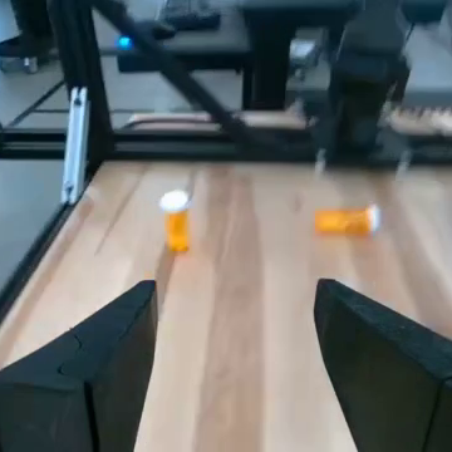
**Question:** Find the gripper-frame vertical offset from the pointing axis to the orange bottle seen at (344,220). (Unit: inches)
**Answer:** 3.6 in down

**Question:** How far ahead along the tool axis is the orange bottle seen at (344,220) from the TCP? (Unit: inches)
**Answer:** 12.5 in

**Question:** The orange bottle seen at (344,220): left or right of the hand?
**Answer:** right

